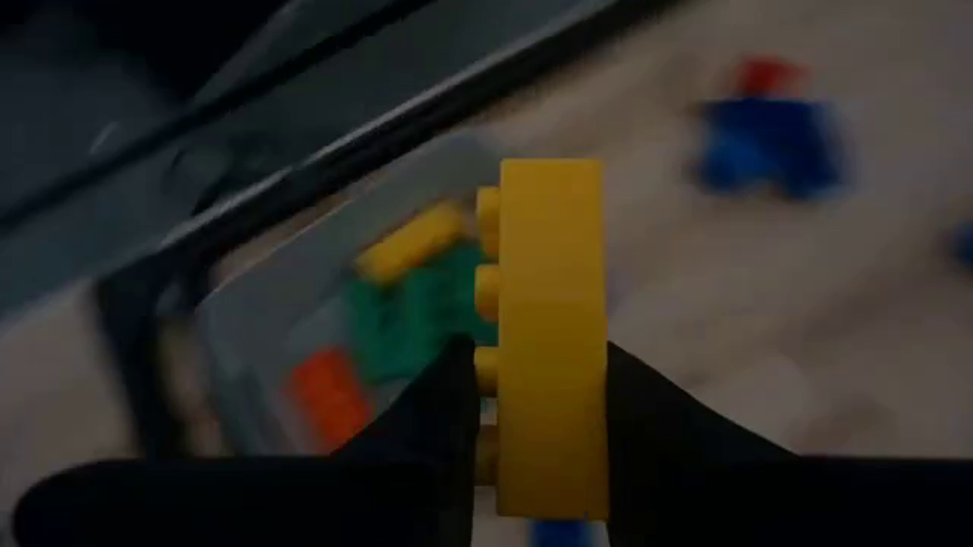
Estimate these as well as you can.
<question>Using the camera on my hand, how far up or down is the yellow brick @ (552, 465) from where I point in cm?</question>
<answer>0.5 cm down</answer>
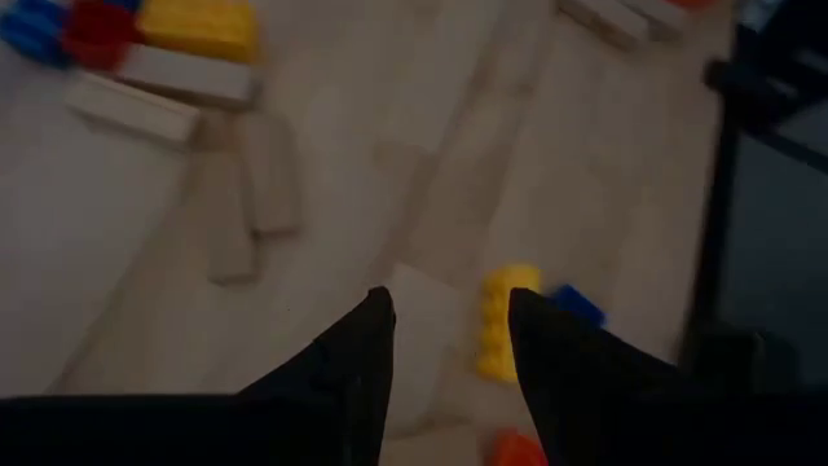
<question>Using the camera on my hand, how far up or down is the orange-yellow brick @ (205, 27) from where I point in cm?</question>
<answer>9.0 cm up</answer>
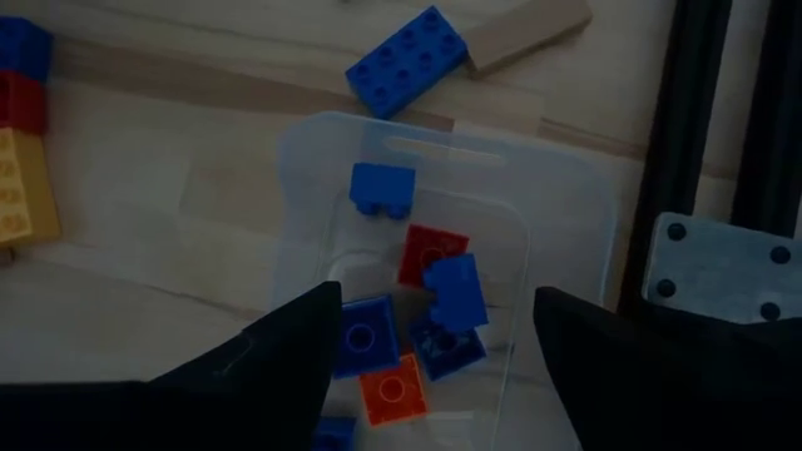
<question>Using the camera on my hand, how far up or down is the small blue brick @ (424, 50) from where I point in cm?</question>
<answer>6.8 cm up</answer>
